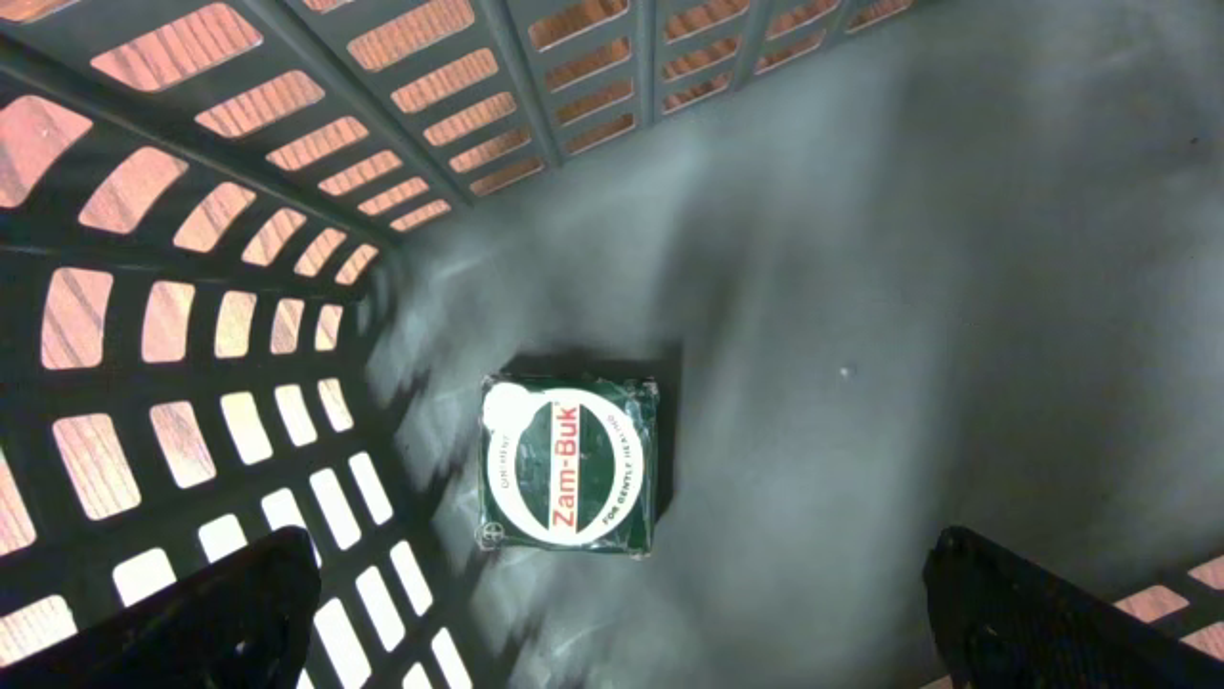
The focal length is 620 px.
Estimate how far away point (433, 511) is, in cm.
24.2
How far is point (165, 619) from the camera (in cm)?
6.5
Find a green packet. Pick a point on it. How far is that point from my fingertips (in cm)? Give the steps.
Where the fingertips would meet: at (610, 564), depth ~ 9.5 cm
Green packet: at (567, 427), depth ~ 22.1 cm
Ahead = object depth - fingertip depth = 22.1 - 9.5 = 12.6 cm
Right of the fingertips ~ -1.7 cm
Down from the fingertips ~ -0.4 cm
Straight-line distance = sqrt(ahead**2 + right**2 + down**2) = sqrt(12.6**2 + (-1.7)**2 + (-0.4)**2) = 12.7 cm
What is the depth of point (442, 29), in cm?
13.3
